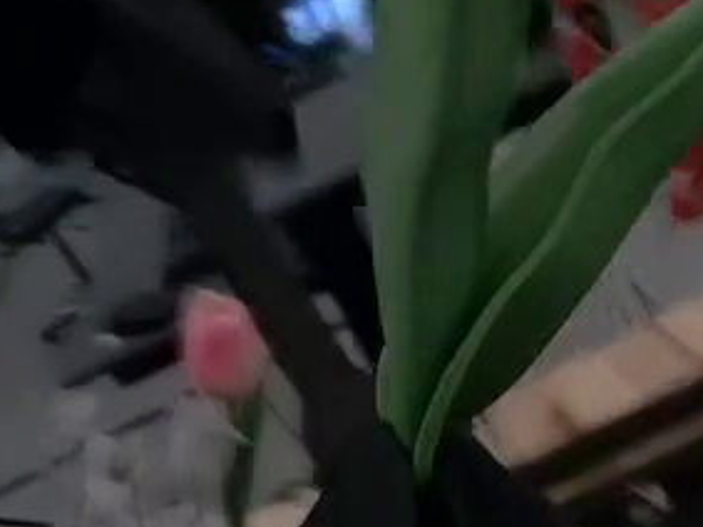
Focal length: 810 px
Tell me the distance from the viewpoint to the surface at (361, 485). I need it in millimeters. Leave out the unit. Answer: 82
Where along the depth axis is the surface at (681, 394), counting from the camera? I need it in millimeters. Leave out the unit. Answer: 602
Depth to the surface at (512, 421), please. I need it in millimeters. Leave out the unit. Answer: 668
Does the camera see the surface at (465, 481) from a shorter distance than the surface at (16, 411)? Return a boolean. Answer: true
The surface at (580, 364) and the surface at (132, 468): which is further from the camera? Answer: surface at (580, 364)
